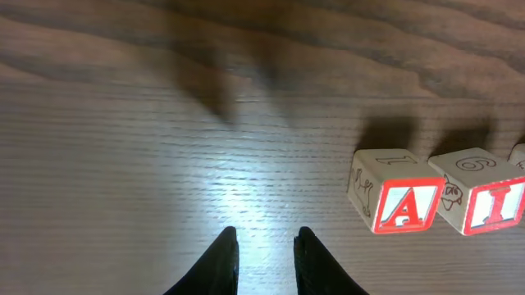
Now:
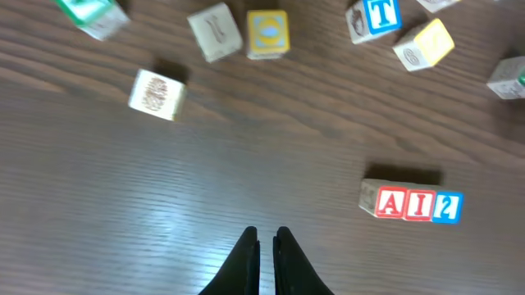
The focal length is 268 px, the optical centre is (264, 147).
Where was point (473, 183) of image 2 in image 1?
out of view
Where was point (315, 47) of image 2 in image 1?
out of view
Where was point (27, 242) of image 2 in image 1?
out of view
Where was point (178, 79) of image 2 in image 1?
out of view
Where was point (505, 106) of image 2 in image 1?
out of view
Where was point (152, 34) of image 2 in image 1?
out of view
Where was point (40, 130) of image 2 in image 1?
out of view
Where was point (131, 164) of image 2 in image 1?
out of view
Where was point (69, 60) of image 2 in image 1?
out of view
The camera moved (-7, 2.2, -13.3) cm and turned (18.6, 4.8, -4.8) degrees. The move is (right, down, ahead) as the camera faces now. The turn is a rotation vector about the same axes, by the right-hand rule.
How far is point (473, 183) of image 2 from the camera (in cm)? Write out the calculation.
Same point in image 1: out of view, so can't triangulate
Depth: about 28.9 cm
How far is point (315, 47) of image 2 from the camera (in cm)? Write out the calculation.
Same point in image 1: out of view, so can't triangulate
Depth: about 24.1 cm
